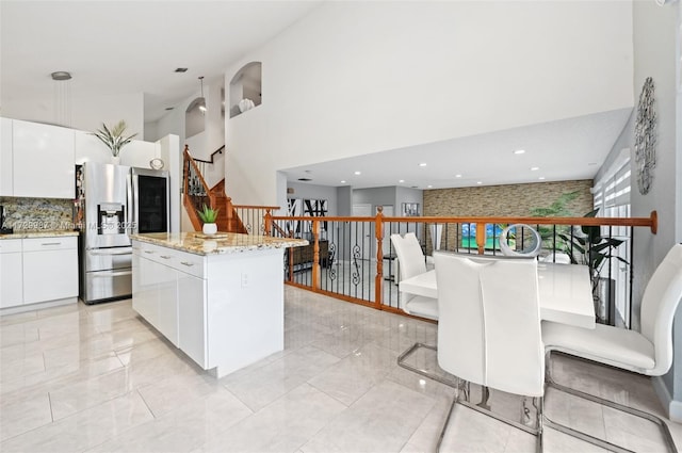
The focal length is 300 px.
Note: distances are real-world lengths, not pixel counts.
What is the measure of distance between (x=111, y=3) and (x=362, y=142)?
401cm

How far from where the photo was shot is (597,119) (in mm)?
3020

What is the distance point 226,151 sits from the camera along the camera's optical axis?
7492 mm

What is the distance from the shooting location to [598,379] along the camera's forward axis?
2049 millimetres

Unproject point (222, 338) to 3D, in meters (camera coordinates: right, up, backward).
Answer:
(-0.82, -0.77, -2.09)

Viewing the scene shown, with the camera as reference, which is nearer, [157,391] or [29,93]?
[157,391]

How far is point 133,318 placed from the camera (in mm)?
3316

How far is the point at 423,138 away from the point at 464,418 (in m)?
3.25

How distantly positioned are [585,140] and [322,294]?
3.93 metres

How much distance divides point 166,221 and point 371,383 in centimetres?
388

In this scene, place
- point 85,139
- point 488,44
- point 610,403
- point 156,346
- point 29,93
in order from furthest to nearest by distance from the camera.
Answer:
point 29,93 → point 85,139 → point 488,44 → point 156,346 → point 610,403

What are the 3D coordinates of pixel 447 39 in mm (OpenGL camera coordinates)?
(1291, 2271, -3682)

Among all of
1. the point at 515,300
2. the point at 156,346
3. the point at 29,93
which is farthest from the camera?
the point at 29,93

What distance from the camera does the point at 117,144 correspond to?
4270 millimetres

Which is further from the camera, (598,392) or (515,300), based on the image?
(598,392)

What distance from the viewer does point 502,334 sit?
137cm

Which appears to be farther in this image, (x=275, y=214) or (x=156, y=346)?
(x=275, y=214)

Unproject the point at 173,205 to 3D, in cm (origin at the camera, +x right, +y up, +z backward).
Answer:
(-255, 32, -460)

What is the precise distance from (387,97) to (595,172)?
5389mm

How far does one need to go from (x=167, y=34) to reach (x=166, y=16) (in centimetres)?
54

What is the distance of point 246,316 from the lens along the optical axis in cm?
224

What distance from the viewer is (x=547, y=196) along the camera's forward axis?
335 inches

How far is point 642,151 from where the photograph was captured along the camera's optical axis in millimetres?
2375
